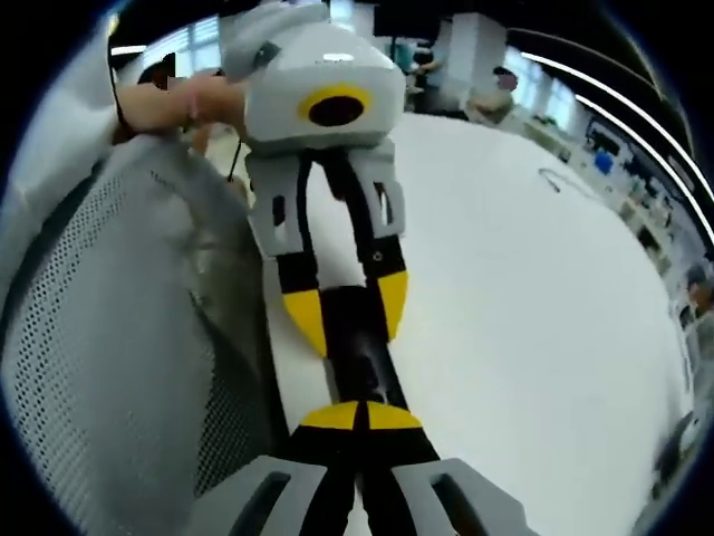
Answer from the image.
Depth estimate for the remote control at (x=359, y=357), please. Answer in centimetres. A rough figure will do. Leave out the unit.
13

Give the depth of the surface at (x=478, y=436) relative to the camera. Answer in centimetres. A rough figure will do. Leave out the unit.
12

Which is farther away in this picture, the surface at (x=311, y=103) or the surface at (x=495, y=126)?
surface at (x=495, y=126)

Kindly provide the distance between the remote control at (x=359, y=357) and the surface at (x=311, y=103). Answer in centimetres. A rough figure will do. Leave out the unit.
13

